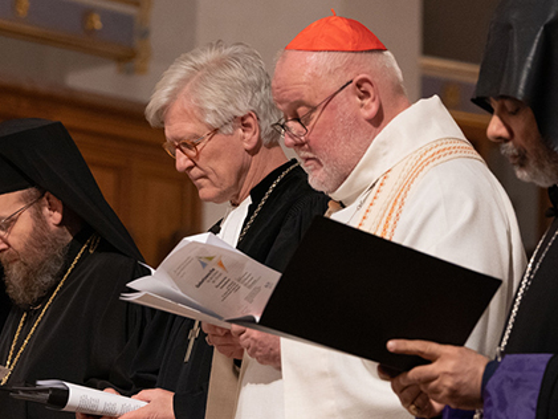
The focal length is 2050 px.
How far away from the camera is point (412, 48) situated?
15.9 m

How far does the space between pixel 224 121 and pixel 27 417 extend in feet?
4.48

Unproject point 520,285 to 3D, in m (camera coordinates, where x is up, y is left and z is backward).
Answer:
(-0.18, -0.57, -4.86)

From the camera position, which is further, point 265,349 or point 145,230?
point 145,230

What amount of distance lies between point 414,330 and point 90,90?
11.4m

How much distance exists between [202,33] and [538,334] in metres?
10.8

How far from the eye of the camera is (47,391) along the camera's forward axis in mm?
6612

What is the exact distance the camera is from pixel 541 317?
452 cm

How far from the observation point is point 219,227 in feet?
27.1

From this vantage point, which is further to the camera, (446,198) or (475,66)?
(475,66)

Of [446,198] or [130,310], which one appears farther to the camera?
[130,310]

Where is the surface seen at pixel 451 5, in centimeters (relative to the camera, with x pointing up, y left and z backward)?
(214, -181, -2150)

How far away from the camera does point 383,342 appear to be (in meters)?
4.27

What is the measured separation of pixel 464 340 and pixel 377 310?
0.26 m

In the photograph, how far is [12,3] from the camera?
14.4 m

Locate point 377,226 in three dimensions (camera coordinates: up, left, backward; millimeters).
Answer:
(-48, -282, -5871)

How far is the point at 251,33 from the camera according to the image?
46.5 feet

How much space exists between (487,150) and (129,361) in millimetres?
14201

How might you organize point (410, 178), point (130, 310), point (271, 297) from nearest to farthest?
point (271, 297)
point (410, 178)
point (130, 310)

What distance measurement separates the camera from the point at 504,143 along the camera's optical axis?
188 inches

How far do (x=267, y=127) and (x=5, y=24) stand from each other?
6.94 meters

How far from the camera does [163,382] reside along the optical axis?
7.35 meters

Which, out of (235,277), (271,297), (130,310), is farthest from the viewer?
(130,310)
